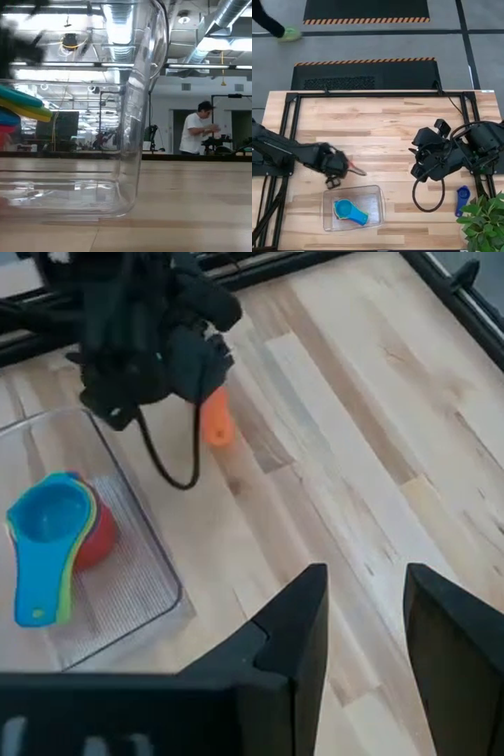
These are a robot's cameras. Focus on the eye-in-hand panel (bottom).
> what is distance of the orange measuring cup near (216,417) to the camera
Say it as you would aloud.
Fifty-five centimetres
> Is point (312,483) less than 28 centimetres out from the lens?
No
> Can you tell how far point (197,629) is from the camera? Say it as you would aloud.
Forty-seven centimetres
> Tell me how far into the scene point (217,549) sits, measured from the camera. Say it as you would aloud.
Fifty-one centimetres
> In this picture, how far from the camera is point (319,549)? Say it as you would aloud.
Fifty centimetres
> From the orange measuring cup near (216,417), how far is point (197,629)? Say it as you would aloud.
Twenty-four centimetres
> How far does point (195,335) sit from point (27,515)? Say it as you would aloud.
Twenty-three centimetres
